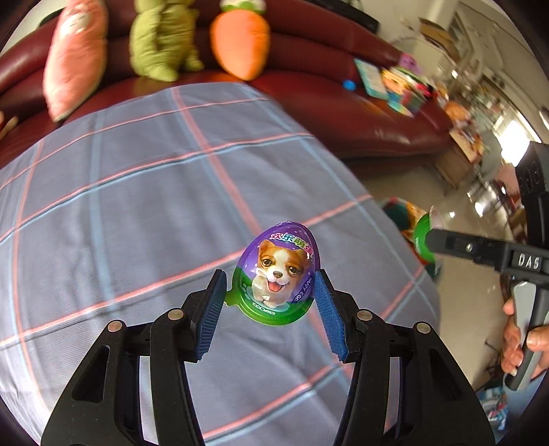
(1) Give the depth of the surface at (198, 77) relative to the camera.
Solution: around 56.5 cm
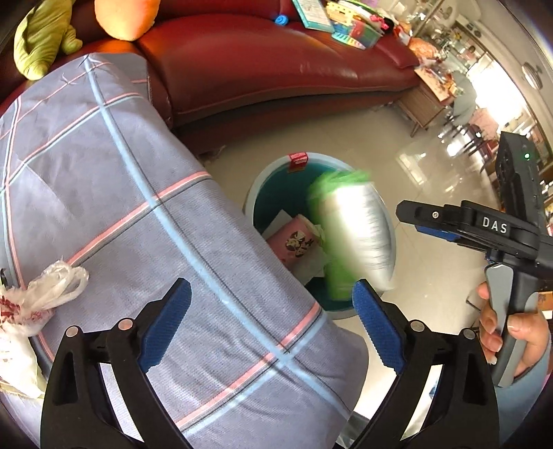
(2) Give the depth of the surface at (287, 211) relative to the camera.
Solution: around 39.6 cm
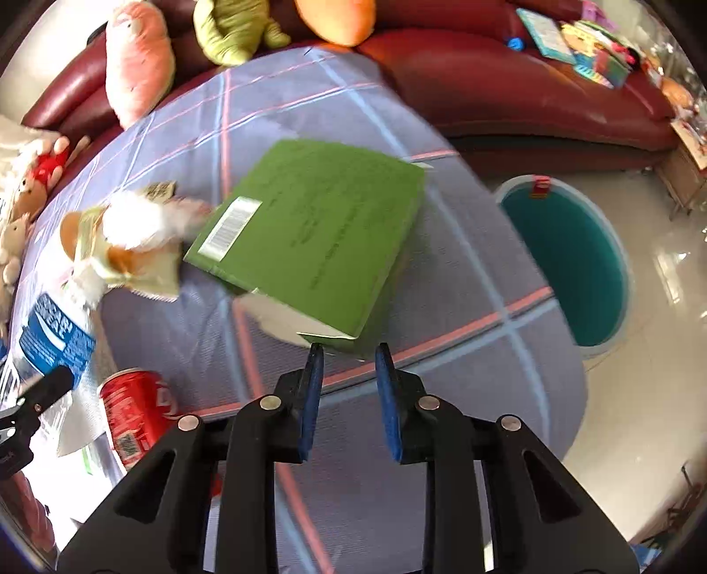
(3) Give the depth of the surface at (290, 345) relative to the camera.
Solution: around 16.3 cm
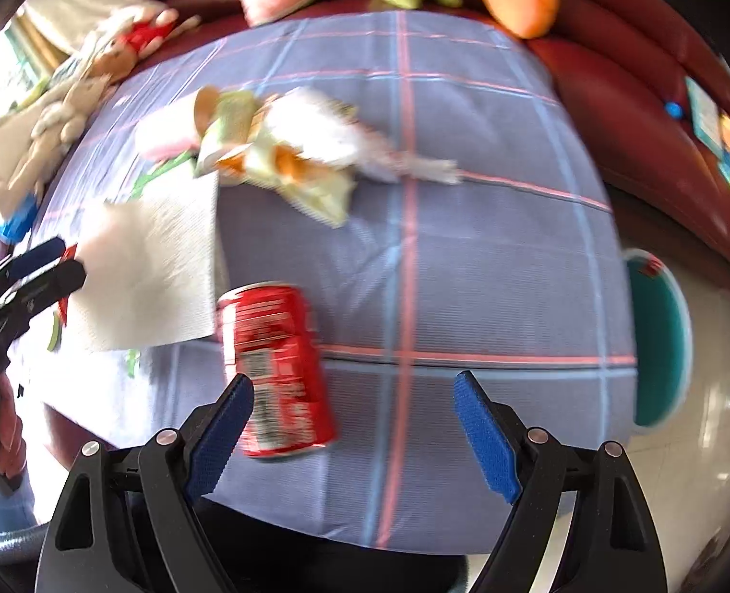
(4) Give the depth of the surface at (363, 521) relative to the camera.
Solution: around 15.5 cm
